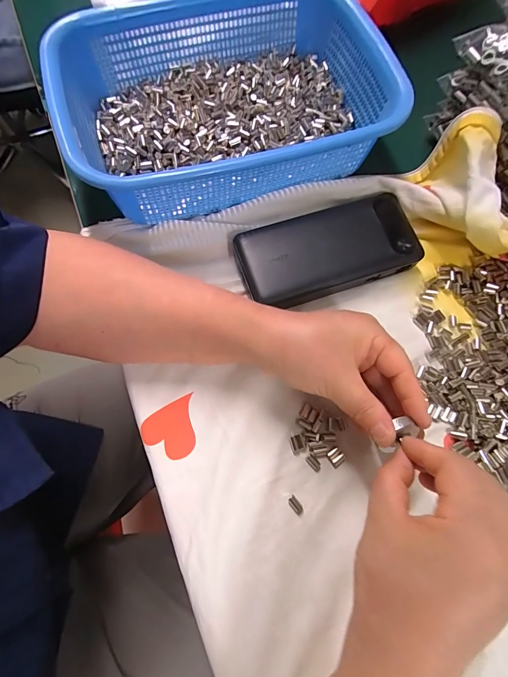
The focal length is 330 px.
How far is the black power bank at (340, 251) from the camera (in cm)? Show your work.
Opposite edges: (240, 277), (412, 227)
True size ≈ 15.8 cm
Apparent size = √((412 − 240)² + (277 − 227)²) = 179 px
Distance = focal length × true size ÷ apparent size = 330 × 15.8 ÷ 179 = 29.1 cm
